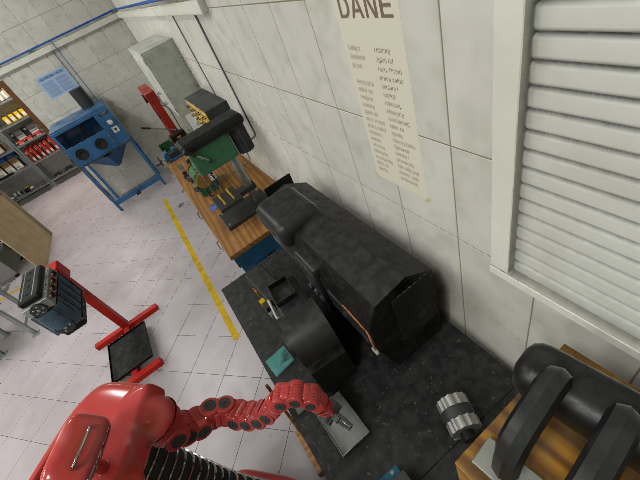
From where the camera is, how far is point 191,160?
2.40 m

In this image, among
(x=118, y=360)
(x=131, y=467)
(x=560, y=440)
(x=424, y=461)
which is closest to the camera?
(x=560, y=440)

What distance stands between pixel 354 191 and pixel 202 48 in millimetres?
1659

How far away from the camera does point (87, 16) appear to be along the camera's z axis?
4872 millimetres

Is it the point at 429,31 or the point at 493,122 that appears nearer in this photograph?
the point at 493,122

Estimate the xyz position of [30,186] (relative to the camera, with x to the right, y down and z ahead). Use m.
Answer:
(-6.337, -1.171, 7.569)

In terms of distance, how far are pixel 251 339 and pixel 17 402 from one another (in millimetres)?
3203

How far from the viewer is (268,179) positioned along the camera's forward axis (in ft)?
10.24

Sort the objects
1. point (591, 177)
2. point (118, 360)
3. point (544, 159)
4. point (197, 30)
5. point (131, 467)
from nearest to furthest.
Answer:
point (591, 177)
point (544, 159)
point (131, 467)
point (197, 30)
point (118, 360)

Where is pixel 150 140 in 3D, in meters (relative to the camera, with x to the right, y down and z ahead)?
(-2.947, -1.730, 6.012)

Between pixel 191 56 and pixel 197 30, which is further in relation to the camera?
pixel 191 56

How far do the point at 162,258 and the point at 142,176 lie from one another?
260.1cm

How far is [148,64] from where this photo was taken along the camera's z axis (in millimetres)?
3023

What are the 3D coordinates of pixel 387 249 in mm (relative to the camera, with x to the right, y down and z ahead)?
(279, 39, 1428)

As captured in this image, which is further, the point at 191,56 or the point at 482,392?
the point at 191,56

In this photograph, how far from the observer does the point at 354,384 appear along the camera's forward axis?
1.58m

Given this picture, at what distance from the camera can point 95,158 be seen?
514.3 cm

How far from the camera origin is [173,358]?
317.7cm

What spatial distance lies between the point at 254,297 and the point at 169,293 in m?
2.11

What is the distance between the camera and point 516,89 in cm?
62.2

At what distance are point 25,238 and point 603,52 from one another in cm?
664.9

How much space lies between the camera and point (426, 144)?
101.7 centimetres

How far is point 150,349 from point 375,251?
2.75m
